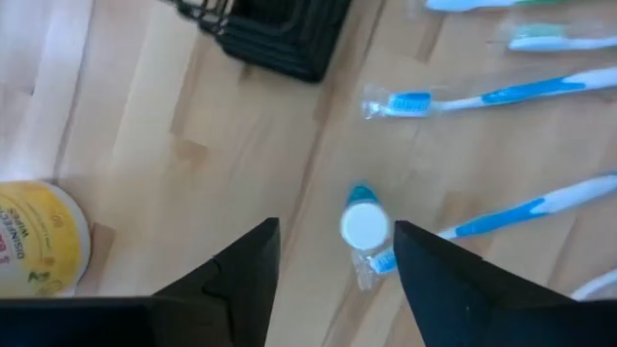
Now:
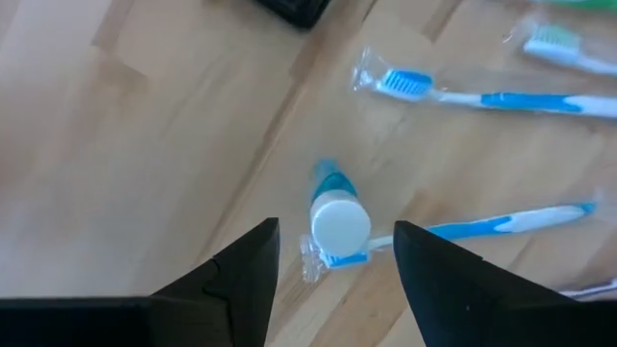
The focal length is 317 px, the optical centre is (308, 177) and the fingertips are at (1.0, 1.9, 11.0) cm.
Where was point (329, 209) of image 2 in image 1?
[352, 214]
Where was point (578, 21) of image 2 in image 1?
[557, 13]
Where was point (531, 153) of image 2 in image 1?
[548, 135]
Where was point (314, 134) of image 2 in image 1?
[344, 163]
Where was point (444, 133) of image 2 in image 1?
[458, 136]
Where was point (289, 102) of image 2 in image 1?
[318, 142]
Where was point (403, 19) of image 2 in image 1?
[395, 52]
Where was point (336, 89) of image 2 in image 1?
[354, 122]
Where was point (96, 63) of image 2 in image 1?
[174, 145]
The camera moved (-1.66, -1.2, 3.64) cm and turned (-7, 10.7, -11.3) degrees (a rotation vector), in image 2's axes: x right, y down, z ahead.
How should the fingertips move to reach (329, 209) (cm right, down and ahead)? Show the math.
Same point in image 1: (352, 214)
Lens distortion: small
Corrected for the turn = (352, 214) rotated by (7, -10.7, 11.3) degrees = (289, 177)
Disparity in x = 289 - 329 = -40 px
Pixels from centre = 289 - 308 = -19 px
Depth = (focal length * move right - pixels from centre * move ahead) / disparity = (317 * (-1.66) - (-19) * 3.64) / (-40) = (-526.22 - (-69.16)) / (-40) = -457.06 / (-40) = 11.4 cm
Right of the camera = (x - centre x) * depth / focal length = (329 - 308) * 11.4 / 317 = 0.8 cm
Down from the camera = (y - centre y) * depth / focal length = (209 - 177) * 11.4 / 317 = 1.2 cm
Offset = (right, down, depth) - fingertips = (0.8, 1.2, 11.4) - (1.0, 1.9, 11.0) = (-0.2, -0.7, 0.4) cm
Between the fingers? maybe
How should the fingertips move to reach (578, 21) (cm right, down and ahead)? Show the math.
Same point in image 1: (557, 13)
Lens distortion: small
Corrected for the turn = (557, 13) rotated by (7, -10.7, 11.3) degrees = (512, 30)
Disparity in x = 512 - 578 = -66 px
Pixels from centre = 512 - 308 = 204 px
Depth = (focal length * move right - pixels from centre * move ahead) / disparity = (317 * (-1.66) - 204 * 3.64) / (-66) = (-526.22 - 742.56) / (-66) = -1268.78 / (-66) = 19.2 cm
Right of the camera ~ 16.6 cm
Down from the camera ~ -9.6 cm
Offset = (right, down, depth) - fingertips = (16.6, -9.6, 19.2) - (1.0, 1.9, 11.0) = (15.6, -11.5, 8.2) cm
Between the fingers? no
